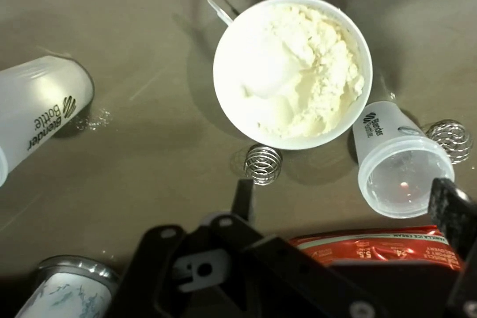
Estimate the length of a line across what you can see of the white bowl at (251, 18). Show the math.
True size ≈ 16.3 cm
Opposite edges: (213, 74), (372, 74)
Size in the image = 372 − 213 = 159 px
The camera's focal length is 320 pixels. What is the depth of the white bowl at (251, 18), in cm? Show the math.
Depth = focal length × true size ÷ size in the image = 320 × 16.3 ÷ 159 = 32.8 cm
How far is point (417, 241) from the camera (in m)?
0.489
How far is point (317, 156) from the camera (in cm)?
46.5
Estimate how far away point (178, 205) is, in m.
0.523
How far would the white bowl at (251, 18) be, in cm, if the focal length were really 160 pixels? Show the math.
Depth = focal length × true size ÷ size in the image = 160 × 16.3 ÷ 159 = 16.4 cm
